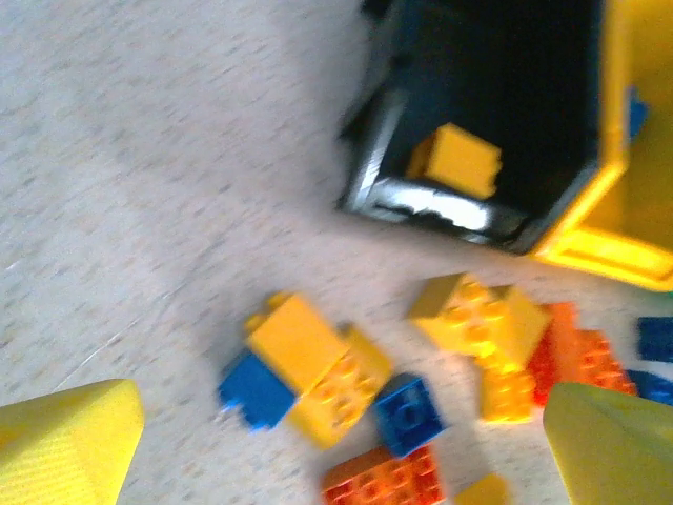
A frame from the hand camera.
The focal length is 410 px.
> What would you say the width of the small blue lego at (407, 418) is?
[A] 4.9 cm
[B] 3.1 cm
[B]
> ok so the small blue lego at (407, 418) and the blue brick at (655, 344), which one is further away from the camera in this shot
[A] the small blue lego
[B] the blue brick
[B]
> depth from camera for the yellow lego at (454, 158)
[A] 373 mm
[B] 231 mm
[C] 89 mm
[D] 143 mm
[B]
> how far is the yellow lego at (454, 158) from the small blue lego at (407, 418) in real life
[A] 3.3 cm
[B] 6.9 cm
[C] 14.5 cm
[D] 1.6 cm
[C]
